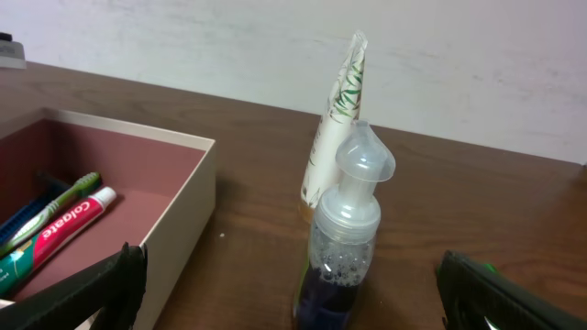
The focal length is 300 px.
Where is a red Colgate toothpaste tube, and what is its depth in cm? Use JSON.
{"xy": [19, 264], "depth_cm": 23.5}
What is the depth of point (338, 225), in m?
0.174
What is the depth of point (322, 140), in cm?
29.3
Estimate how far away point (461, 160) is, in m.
0.524
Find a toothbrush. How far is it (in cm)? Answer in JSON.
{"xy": [86, 184], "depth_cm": 30.9}
